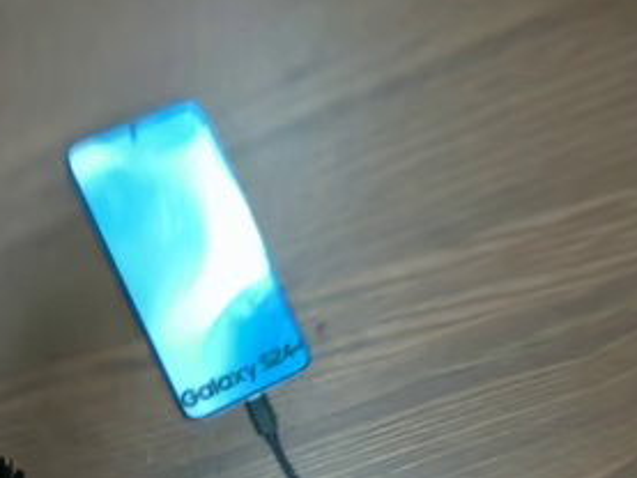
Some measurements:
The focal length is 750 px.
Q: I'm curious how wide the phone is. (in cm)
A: Approximately 7.5 cm.
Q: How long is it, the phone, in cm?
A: Approximately 15.7 cm.
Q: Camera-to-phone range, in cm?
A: Approximately 39.1 cm.
